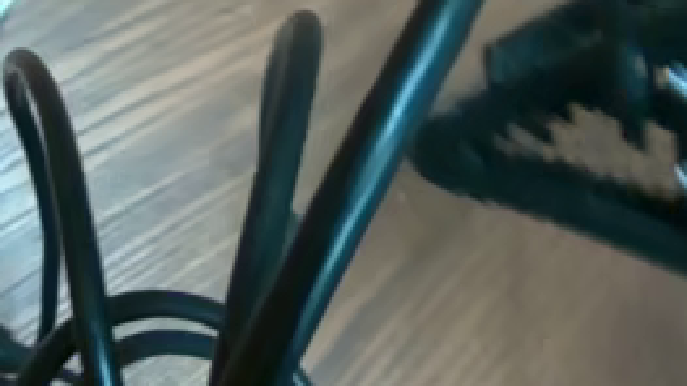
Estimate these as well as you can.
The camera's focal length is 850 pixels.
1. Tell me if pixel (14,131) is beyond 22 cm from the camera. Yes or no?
yes
